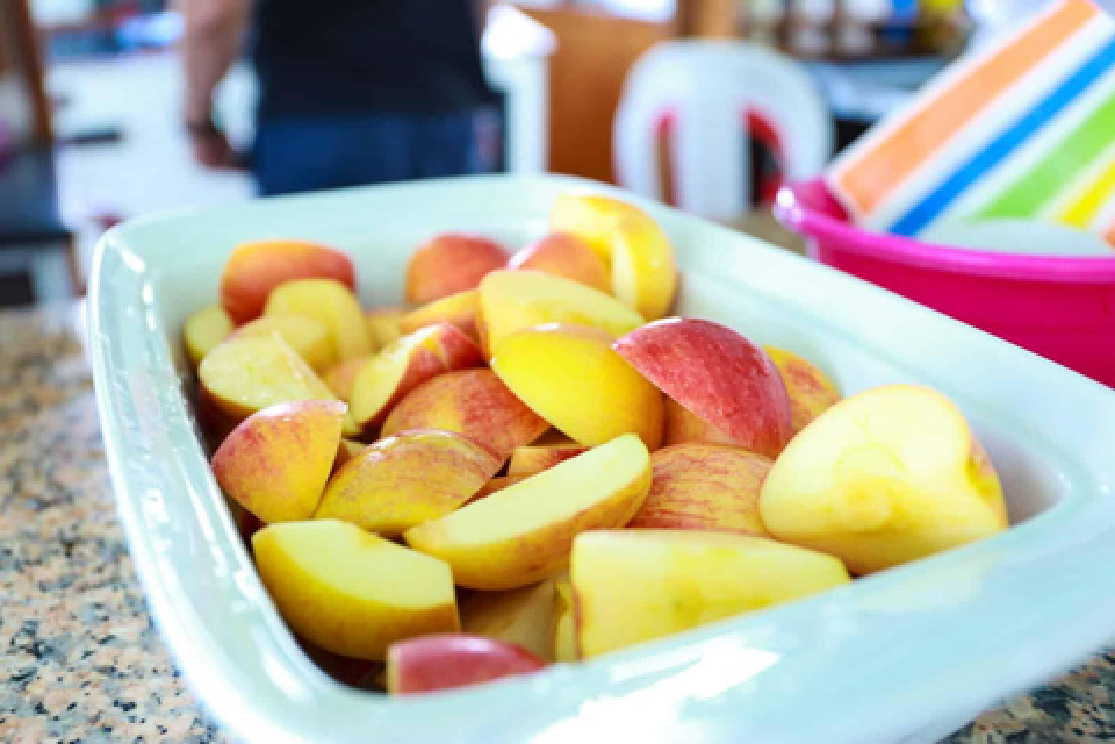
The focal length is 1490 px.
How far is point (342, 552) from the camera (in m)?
0.949
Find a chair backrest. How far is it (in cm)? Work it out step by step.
Location: (716, 122)
Opposite edges: (614, 133), (828, 110)
Apparent size = √((828 - 614)² + (133 - 110)²) = 215 px
Actual size ≈ 40.0 cm
Distance from the camera = focal length × actual size / apparent size = 1490 × 40.0 / 215 = 277.2 cm
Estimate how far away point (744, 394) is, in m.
1.116
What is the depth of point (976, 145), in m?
1.526
